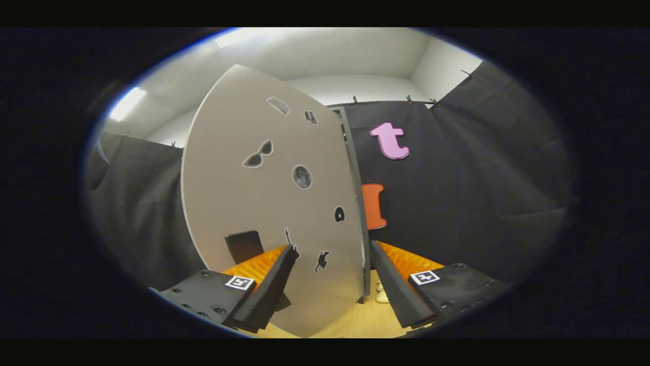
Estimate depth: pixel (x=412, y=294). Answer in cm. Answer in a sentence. The distance from the camera to pixel (x=412, y=294) is 6.1 centimeters.
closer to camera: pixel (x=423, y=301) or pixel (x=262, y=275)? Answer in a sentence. Comparing pixel (x=423, y=301) with pixel (x=262, y=275), the nearer to the camera is pixel (x=423, y=301).
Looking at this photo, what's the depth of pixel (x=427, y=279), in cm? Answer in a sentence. From where the picture was taken, pixel (x=427, y=279) is about 6.6 centimeters away.
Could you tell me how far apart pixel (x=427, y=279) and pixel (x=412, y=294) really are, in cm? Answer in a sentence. Going straight from pixel (x=427, y=279) to pixel (x=412, y=294) covers 1.3 centimeters.
